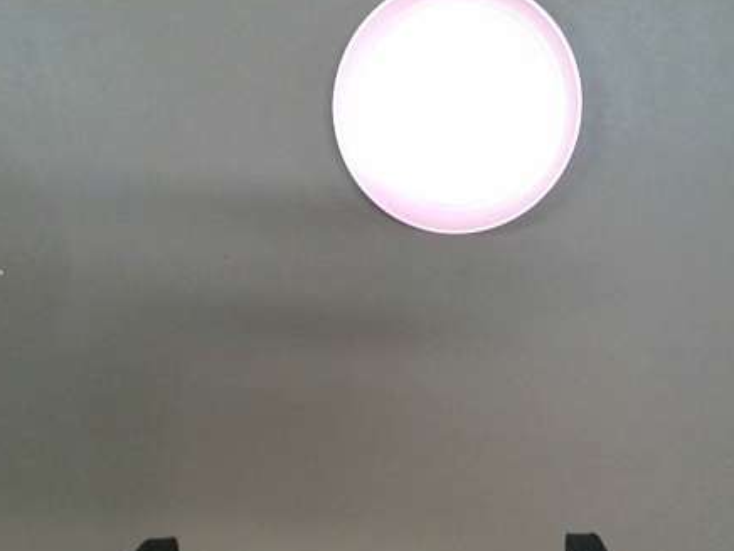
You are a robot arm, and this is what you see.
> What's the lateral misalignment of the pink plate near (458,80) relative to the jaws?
right 4.8 cm
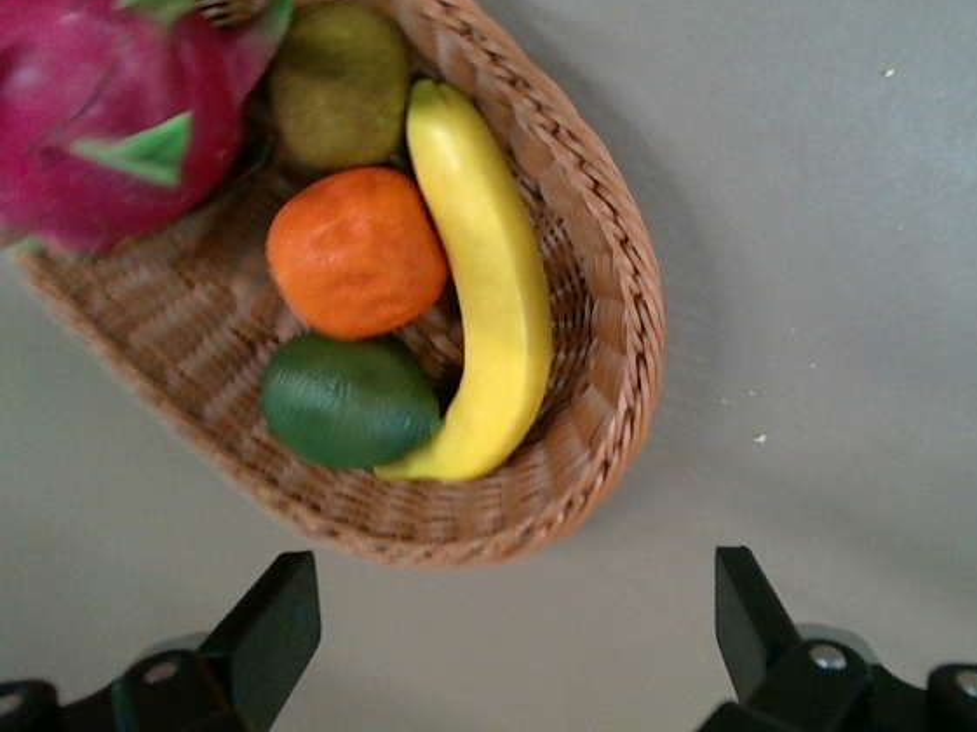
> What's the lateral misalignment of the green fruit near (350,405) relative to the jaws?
left 8.0 cm
